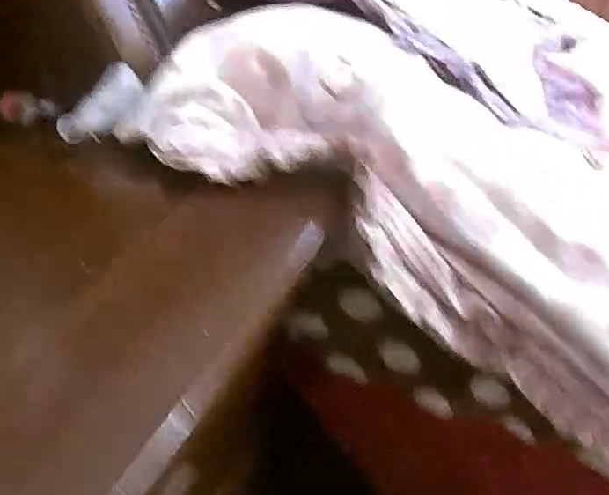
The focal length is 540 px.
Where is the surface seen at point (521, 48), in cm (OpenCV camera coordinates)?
(31.1, -30.2, 70.4)

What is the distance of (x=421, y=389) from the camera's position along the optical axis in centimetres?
42.7

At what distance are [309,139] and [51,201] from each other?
0.179 meters

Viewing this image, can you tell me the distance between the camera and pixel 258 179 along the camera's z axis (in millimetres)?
358

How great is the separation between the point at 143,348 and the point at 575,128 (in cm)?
49.0

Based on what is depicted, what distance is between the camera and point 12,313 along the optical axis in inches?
9.94

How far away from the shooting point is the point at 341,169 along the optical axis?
0.366 meters

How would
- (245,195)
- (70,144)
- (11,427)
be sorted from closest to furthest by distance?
(11,427) < (245,195) < (70,144)

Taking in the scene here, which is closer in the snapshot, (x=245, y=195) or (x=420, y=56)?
(x=245, y=195)

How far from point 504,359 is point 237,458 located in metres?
0.235

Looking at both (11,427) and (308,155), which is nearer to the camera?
(11,427)

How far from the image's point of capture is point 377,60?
0.417 metres

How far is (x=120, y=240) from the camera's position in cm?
30.3

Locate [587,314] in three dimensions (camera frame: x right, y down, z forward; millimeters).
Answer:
(199, 35, 343)

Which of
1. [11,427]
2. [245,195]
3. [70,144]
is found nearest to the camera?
[11,427]

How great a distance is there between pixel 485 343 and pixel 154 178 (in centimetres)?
26.3

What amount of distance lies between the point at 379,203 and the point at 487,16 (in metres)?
0.527

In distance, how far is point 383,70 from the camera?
0.409m

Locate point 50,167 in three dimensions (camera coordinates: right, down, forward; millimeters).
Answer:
(-190, -70, 384)

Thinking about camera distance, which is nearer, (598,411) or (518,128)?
(598,411)

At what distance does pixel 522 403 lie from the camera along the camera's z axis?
398 mm

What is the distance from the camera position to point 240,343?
24.5cm

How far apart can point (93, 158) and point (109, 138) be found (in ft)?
0.117
